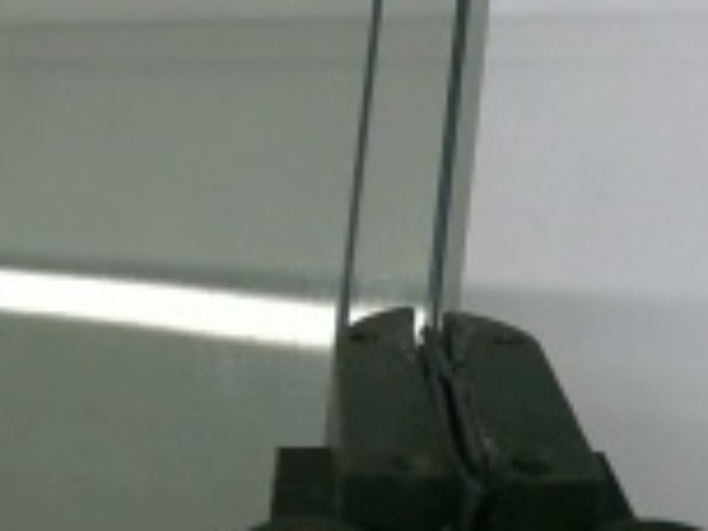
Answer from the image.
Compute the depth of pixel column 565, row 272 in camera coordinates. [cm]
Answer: 17.9 cm
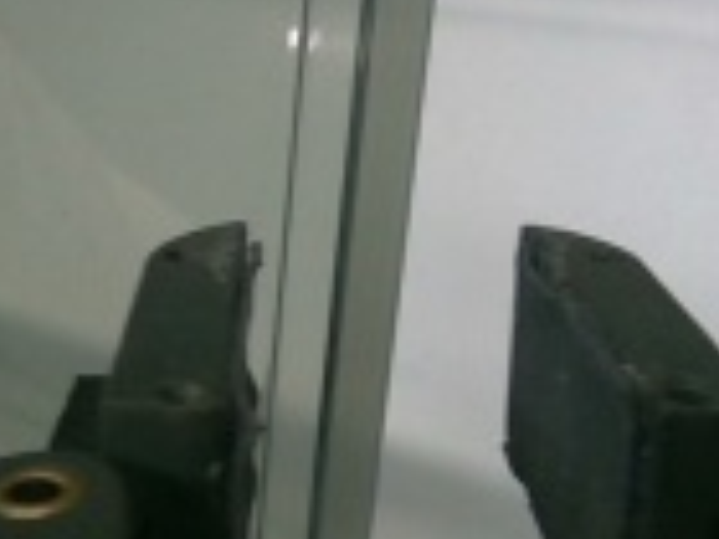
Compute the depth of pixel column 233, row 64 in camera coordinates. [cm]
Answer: 12.1 cm
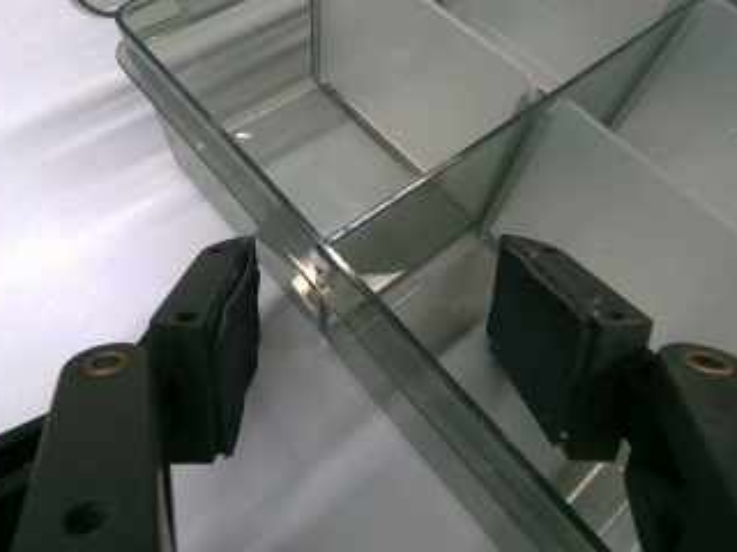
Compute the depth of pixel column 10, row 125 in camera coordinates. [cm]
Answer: 12.8 cm
